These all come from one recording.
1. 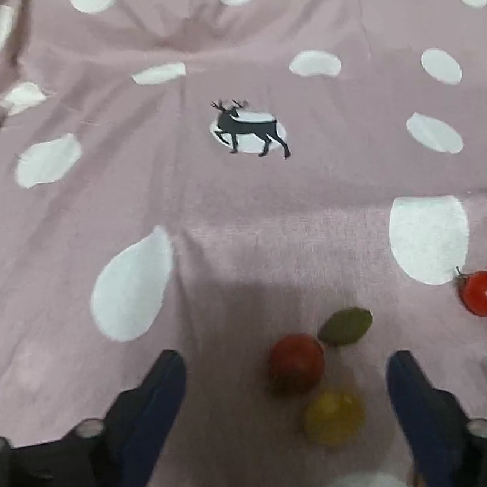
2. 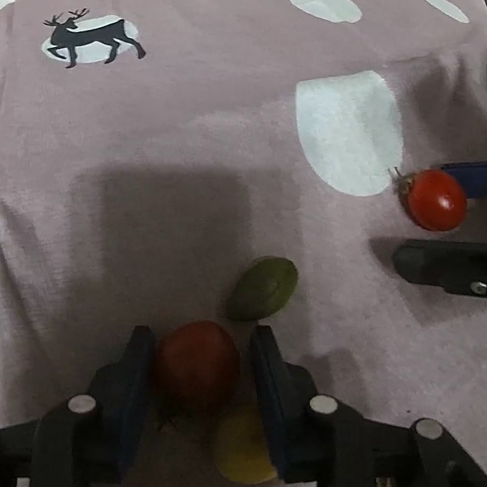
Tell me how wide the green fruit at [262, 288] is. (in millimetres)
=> 20 millimetres
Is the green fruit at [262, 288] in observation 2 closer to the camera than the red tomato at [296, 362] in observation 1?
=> yep
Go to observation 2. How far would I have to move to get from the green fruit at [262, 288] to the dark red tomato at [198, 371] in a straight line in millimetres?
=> 39 millimetres
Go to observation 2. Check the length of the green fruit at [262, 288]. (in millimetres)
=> 28 millimetres
